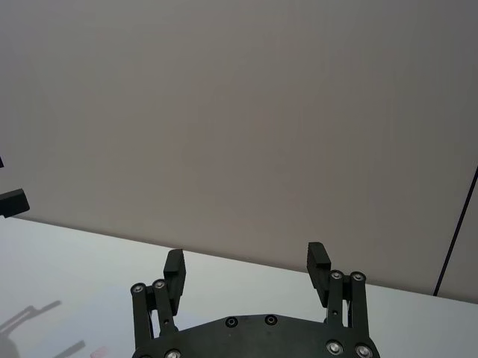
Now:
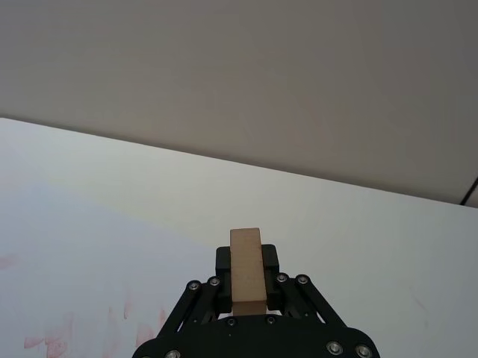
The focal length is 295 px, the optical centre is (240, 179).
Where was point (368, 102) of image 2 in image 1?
[346, 218]
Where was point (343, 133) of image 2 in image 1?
[331, 239]
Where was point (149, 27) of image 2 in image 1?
[190, 170]
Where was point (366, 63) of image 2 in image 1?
[341, 194]
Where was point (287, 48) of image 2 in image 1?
[287, 184]
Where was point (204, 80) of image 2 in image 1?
[227, 203]
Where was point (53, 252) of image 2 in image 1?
[122, 342]
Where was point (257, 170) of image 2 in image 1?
[268, 269]
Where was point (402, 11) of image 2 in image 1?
[359, 166]
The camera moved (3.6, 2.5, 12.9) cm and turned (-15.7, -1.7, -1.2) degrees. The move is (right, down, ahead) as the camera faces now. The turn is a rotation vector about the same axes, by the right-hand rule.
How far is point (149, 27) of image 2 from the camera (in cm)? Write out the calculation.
Match in image 1: (190, 170)
Lens distortion: small
Without the rotation = (190, 170) rotated by (15.7, 1.7, 1.2) degrees = (198, 86)
Disparity in y = 86 - 27 = 59 px
Pixels from centre = 86 - 179 = -93 px
Depth = (focal length * move down - pixels from centre * move ahead) / disparity = (295 * 2.5 - (-93) * 12.9) / 59 = (737.5 - (-1199.7)) / 59 = 1937.2 / 59 = 32.8 cm
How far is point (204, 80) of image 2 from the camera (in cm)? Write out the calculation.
Match in image 1: (227, 203)
Lens distortion: small
Without the rotation = (227, 203) rotated by (15.7, 1.7, 1.2) degrees = (236, 121)
Disparity in y = 121 - 80 = 41 px
Pixels from centre = 121 - 179 = -58 px
Depth = (focal length * move down - pixels from centre * move ahead) / disparity = (295 * 2.5 - (-58) * 12.9) / 41 = (737.5 - (-748.2)) / 41 = 1485.7 / 41 = 36.2 cm
